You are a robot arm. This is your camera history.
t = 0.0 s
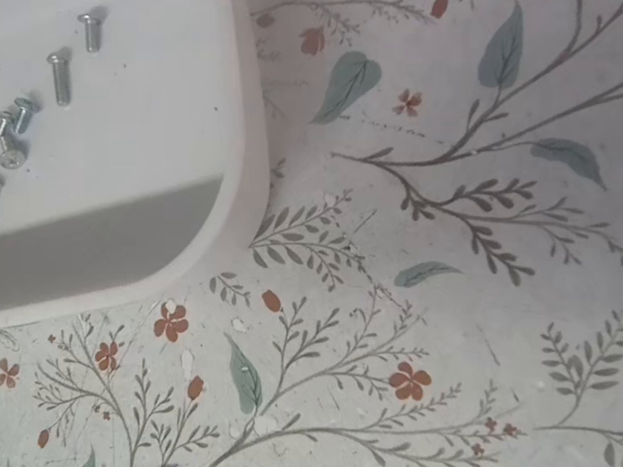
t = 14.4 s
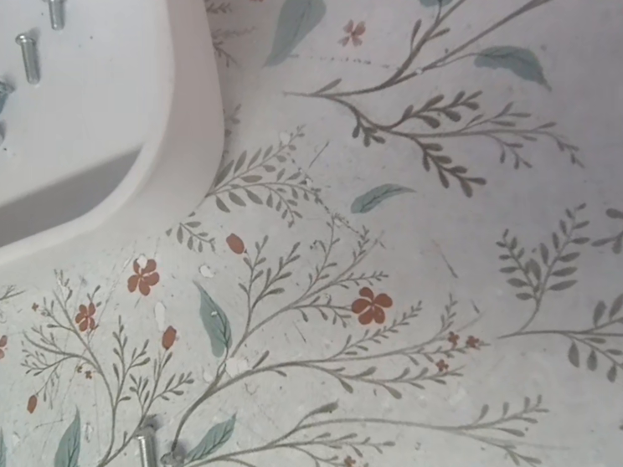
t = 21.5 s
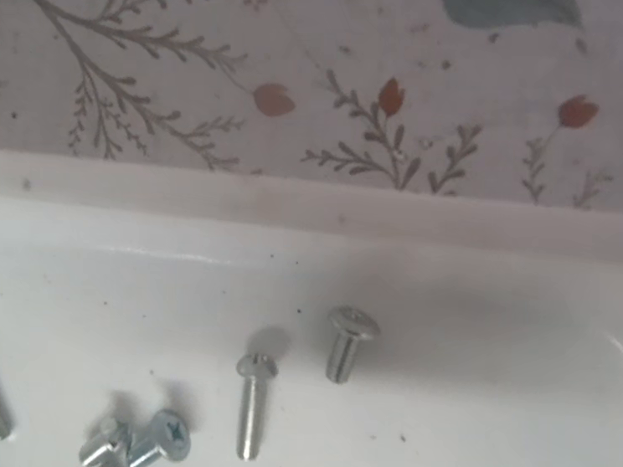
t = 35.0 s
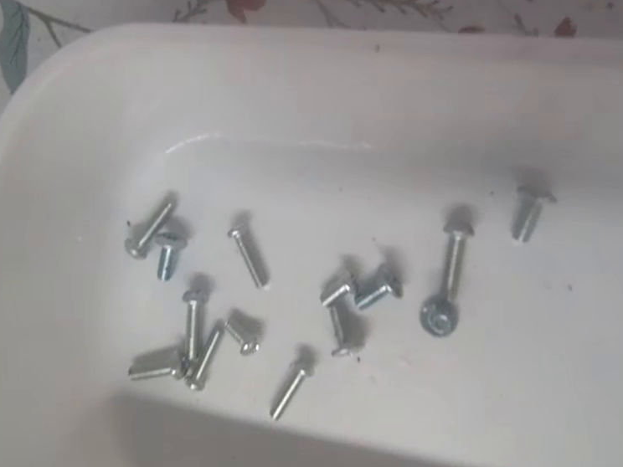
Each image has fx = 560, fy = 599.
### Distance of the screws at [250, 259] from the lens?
202 mm.

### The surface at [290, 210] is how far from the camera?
202 mm.

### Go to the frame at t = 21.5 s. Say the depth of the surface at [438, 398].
136 mm.

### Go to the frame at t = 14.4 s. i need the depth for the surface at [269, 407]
224 mm.

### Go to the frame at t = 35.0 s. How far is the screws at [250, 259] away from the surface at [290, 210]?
22 mm.

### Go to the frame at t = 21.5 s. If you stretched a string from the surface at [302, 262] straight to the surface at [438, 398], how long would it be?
44 mm.

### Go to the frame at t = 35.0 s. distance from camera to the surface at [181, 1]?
217 mm.

